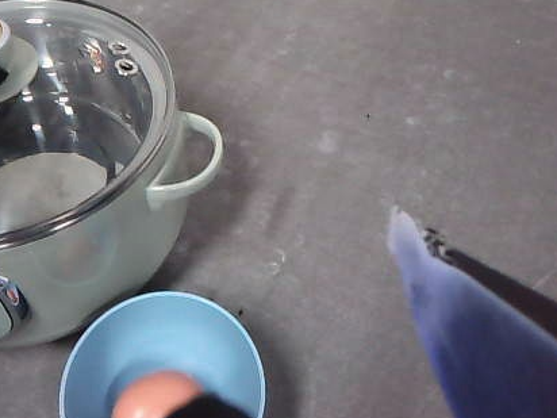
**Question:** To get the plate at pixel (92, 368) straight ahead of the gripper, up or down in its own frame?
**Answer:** down

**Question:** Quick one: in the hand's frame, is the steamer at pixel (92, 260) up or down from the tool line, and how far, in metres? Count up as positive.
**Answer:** -0.143

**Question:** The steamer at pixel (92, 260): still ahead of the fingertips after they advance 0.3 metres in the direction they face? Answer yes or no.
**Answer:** no

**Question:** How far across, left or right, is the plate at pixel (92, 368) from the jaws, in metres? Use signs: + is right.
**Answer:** -0.065

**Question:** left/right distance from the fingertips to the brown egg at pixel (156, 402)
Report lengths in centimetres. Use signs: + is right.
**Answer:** -2.4

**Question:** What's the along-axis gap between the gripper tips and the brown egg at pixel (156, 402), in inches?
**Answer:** 6.6

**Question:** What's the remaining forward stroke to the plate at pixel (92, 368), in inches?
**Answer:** 7.4

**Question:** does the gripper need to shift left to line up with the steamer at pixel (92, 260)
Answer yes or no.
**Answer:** yes

